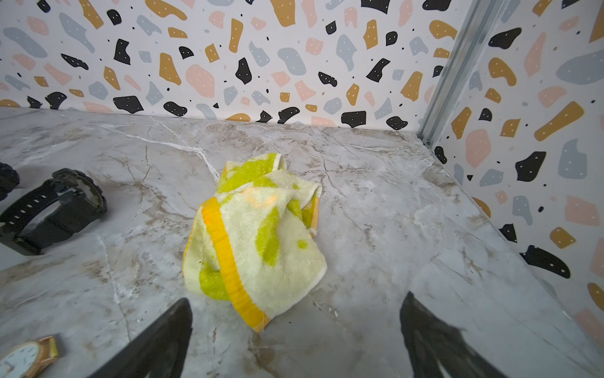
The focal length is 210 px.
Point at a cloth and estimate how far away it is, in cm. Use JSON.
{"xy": [252, 259], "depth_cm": 16.3}
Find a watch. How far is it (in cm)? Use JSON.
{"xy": [70, 188], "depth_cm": 20.7}
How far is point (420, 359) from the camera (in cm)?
8.2
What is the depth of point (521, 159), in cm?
30.3
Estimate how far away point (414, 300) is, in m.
0.088
